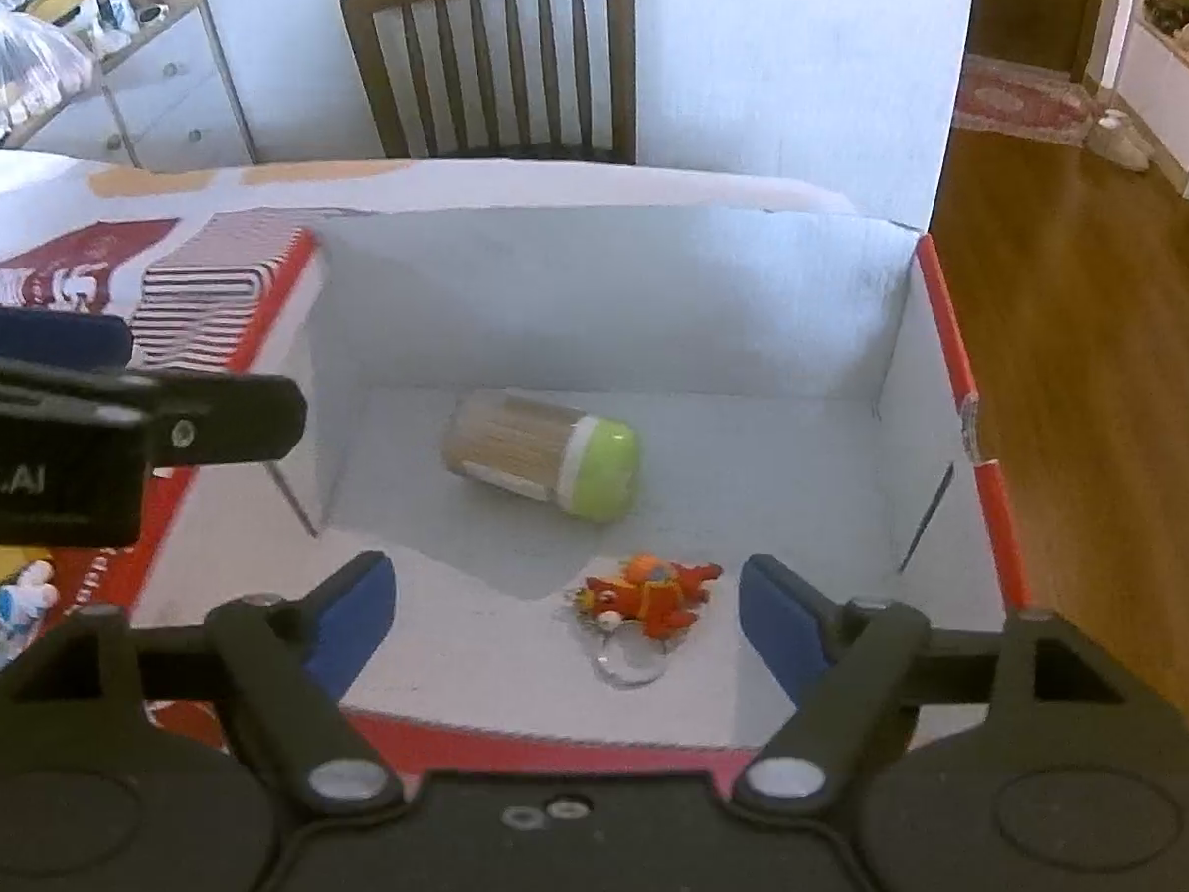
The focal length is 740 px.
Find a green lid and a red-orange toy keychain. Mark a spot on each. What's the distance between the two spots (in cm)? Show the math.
Green lid: pixel (605, 472), depth ≈ 29.9 cm
Red-orange toy keychain: pixel (644, 591), depth ≈ 28.6 cm
Difference across the image ≈ 4.9 cm
Depth difference = 29.9 - 28.6 = 1.3 cm
Straight-line distance = sqrt(difference across the image^2 + depth difference^2) = sqrt(4.9^2 + 1.3^2) = 5.1 cm
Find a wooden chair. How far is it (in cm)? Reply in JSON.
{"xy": [496, 52], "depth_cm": 110.3}
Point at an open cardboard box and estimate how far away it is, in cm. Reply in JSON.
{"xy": [606, 302], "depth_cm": 33.6}
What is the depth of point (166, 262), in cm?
48.4
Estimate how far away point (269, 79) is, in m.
1.20
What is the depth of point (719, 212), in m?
0.30
